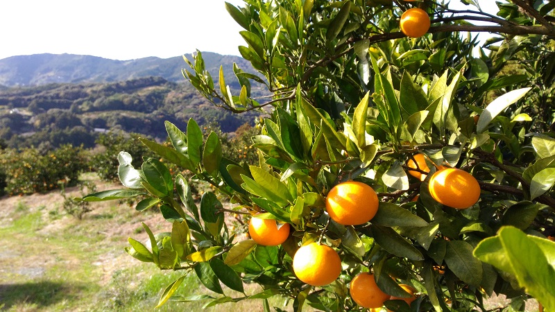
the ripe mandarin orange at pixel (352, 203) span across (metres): 0.058
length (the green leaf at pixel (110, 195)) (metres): 0.095
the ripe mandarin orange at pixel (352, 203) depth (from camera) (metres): 0.459
